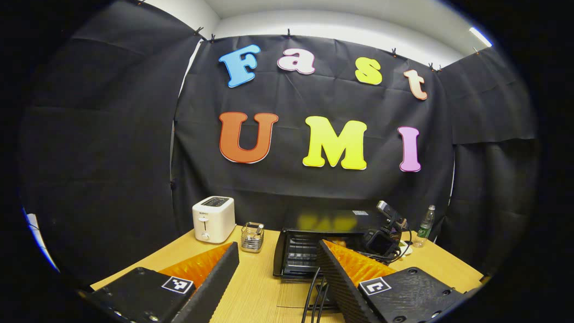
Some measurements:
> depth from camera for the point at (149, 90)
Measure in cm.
56.4
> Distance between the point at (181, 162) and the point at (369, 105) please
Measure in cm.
108.9
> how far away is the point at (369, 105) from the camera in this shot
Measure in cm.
85.6
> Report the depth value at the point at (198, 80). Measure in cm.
82.4
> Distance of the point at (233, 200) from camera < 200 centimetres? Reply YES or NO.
YES
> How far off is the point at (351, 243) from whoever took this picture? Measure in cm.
35.1
